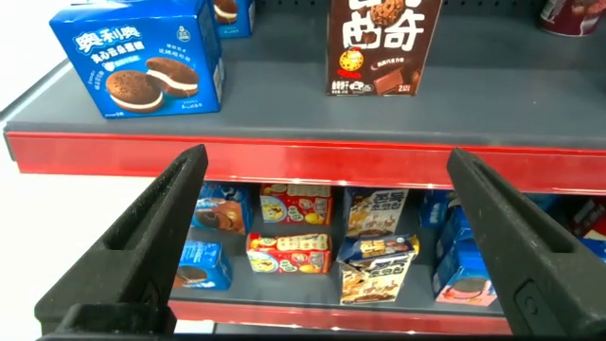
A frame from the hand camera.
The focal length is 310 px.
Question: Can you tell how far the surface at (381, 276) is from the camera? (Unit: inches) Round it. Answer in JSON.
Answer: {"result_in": 20}

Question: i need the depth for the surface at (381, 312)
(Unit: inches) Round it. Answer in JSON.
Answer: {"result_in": 22}

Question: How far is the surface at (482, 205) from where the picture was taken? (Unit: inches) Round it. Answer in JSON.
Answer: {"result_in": 4}

